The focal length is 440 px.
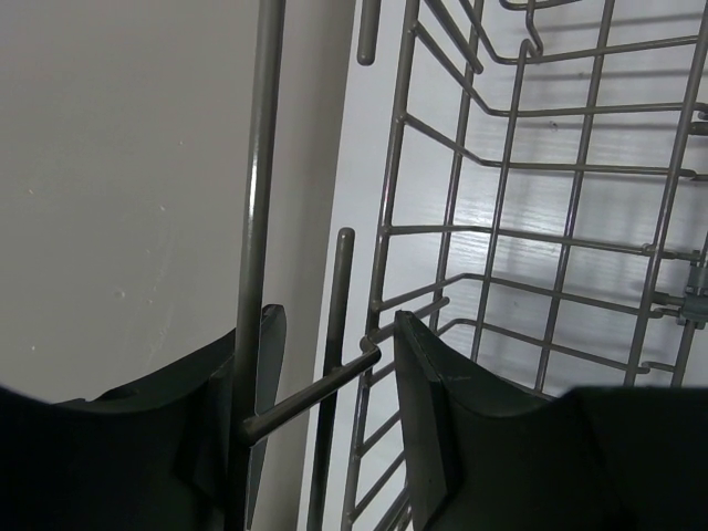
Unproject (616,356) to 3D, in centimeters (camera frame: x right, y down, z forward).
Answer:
(15.5, 5.2, 25.5)

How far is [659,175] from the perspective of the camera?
24.0 cm

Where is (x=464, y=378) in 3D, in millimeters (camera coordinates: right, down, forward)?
(22, 22, 86)

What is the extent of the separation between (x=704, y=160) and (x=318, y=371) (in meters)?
0.296

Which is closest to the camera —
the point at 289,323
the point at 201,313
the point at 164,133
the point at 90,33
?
the point at 90,33

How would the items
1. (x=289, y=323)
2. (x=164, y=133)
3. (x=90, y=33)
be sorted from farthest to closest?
(x=289, y=323) → (x=164, y=133) → (x=90, y=33)

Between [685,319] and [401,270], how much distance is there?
0.565 ft

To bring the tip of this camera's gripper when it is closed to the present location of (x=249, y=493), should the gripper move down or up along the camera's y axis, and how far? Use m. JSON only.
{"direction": "down", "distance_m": 0.039}

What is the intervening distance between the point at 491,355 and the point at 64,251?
253 millimetres

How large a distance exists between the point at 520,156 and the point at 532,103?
1.31 inches

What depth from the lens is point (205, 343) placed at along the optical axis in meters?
0.296

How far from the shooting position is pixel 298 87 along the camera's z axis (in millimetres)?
328

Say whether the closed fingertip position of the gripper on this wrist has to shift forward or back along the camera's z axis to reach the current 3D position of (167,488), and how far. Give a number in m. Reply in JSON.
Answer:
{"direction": "back", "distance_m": 0.085}

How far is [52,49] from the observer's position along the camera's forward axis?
0.182m

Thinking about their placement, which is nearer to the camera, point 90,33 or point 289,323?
point 90,33

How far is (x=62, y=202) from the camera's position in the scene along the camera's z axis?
7.74 inches

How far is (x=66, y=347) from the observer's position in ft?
0.689

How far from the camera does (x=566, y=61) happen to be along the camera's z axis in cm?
26.0

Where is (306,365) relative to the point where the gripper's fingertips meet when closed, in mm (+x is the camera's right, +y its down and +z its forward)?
(-34, 65, 221)

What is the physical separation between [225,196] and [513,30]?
215 millimetres

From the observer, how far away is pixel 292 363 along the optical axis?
0.373m

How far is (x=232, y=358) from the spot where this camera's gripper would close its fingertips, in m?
0.058

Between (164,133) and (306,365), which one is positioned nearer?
(164,133)

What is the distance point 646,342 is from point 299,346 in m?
0.248

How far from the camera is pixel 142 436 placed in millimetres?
53

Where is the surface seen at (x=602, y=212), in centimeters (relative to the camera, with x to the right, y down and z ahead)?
(14.7, -3.3, 25.5)

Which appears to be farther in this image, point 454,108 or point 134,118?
point 454,108
